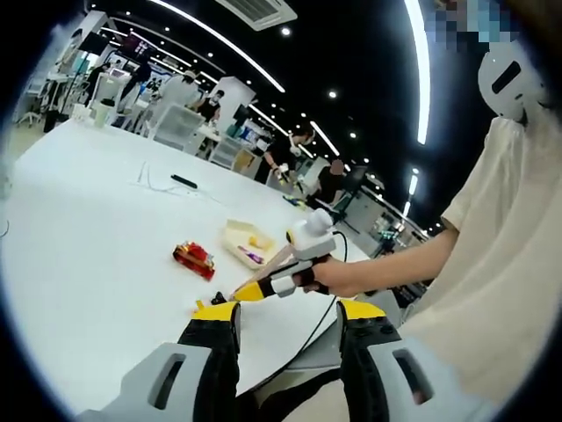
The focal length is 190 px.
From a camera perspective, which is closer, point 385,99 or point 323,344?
point 323,344

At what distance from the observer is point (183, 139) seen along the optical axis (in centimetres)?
162.5

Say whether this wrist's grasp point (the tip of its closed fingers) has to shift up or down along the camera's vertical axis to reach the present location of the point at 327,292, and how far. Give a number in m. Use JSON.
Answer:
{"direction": "down", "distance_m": 0.087}

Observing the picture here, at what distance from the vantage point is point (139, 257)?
259 mm

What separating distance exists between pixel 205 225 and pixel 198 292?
25.3 cm

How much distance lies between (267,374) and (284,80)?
4.989 metres

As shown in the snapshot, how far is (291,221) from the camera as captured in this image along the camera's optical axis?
1.106m

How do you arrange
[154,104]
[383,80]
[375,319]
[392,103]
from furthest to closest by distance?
[392,103] → [383,80] → [154,104] → [375,319]

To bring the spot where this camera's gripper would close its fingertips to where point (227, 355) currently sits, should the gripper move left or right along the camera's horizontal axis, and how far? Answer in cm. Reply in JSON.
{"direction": "left", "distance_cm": 2.1}

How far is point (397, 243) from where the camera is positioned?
15.054 feet

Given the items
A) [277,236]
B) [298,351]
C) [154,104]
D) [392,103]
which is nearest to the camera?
[298,351]

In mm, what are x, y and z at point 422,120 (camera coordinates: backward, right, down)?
(-1634, 1726, -1184)

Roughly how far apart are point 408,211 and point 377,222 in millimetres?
1156

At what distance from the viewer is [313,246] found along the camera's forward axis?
284 millimetres

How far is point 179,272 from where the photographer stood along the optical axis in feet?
1.002

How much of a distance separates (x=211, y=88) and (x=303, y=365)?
678.0 cm

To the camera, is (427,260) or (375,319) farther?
(427,260)

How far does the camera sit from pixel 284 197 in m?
1.650

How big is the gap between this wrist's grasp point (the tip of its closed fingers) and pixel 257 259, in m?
0.383

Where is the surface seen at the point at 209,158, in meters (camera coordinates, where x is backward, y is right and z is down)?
(-2.863, -1.281, -0.956)

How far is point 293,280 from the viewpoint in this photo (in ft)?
0.879

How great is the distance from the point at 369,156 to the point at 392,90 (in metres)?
2.830

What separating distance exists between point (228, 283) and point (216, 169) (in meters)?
0.938

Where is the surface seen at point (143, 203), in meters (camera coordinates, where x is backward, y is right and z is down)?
(-0.383, -0.370, -0.031)

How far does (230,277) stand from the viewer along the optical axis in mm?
391

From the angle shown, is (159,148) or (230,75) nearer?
(159,148)

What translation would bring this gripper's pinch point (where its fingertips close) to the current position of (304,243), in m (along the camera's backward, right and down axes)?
(-0.163, 0.032, -0.007)
